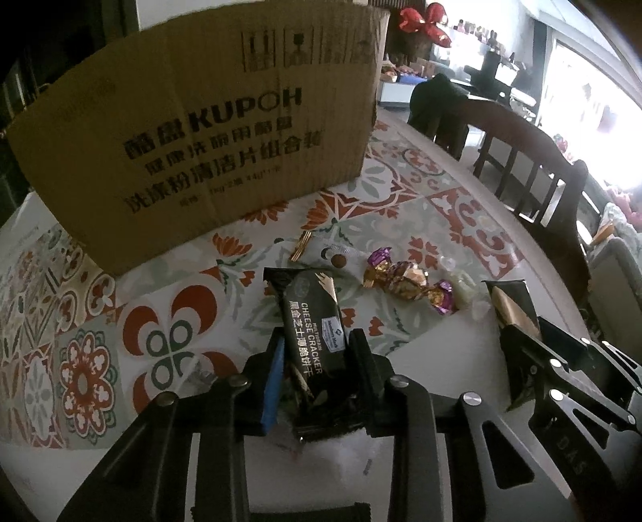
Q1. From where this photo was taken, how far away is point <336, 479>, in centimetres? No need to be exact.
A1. roughly 9 cm

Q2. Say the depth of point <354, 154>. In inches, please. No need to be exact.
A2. roughly 7 in

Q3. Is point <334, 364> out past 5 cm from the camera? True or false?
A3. true

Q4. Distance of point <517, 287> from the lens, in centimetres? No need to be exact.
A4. roughly 14 cm

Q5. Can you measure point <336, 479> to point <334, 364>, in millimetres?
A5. roughly 65 mm

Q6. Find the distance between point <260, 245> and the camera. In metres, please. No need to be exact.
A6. roughly 0.17 m

